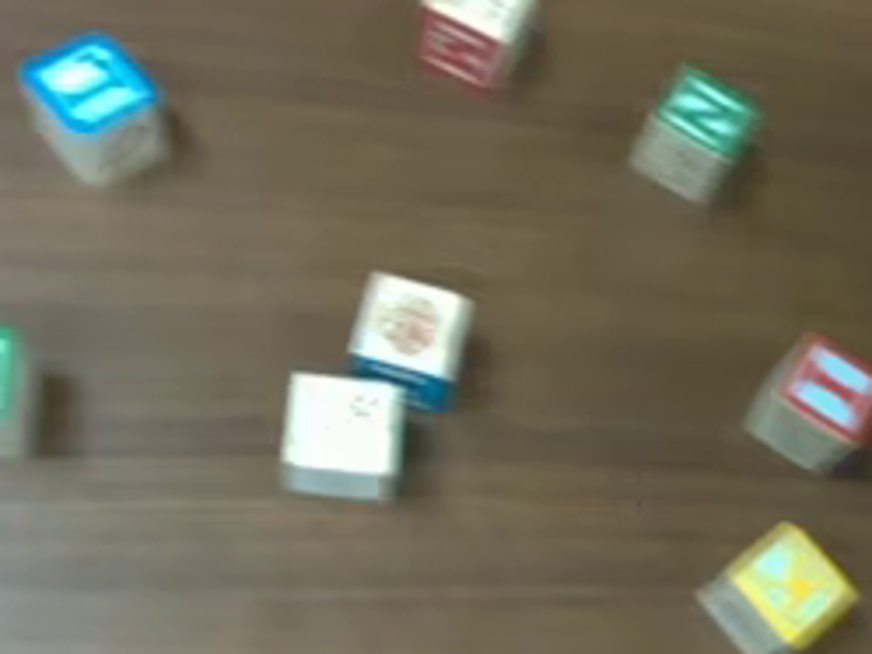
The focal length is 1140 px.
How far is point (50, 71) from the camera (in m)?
0.362
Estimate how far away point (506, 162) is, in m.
0.423
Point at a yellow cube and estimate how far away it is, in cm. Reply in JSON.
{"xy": [782, 592], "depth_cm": 35.2}
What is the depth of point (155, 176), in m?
0.392
